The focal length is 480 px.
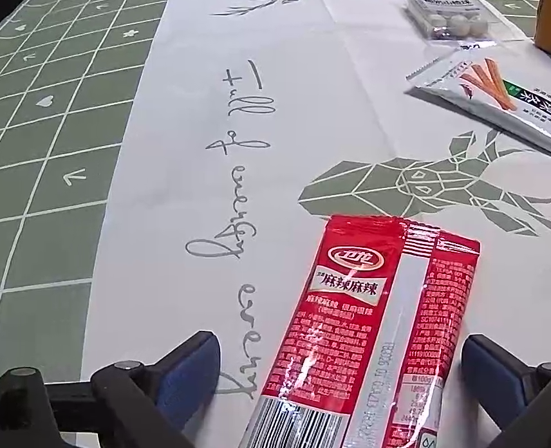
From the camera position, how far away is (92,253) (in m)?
0.20

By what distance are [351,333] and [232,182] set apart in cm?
10.3

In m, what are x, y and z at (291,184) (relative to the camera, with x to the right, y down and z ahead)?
(0.007, -0.018, 0.220)

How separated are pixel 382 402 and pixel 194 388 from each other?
5.5 centimetres

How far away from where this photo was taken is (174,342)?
16.8 cm

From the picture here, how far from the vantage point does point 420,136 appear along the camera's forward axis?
0.24m

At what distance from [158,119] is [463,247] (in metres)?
0.18

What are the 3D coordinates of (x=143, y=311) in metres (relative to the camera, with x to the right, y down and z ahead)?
(-0.051, 0.033, 0.178)

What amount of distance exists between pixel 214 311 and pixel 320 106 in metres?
0.14

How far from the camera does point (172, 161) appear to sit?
0.789 feet

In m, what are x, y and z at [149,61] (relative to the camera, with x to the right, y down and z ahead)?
(-0.093, -0.116, 0.325)

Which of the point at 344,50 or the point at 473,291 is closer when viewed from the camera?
the point at 473,291

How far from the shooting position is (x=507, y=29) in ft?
1.09

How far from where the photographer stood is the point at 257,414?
13.6cm

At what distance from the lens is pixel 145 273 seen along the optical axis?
191 millimetres

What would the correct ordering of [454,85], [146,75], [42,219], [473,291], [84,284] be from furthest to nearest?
[146,75]
[454,85]
[42,219]
[84,284]
[473,291]

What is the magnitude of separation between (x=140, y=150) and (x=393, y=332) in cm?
16.8

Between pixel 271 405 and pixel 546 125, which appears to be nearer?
pixel 271 405

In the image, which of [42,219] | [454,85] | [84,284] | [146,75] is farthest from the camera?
[146,75]

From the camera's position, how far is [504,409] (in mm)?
106

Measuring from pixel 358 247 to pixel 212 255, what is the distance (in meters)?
0.06

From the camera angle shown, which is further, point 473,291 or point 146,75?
point 146,75

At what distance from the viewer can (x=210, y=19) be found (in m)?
0.37
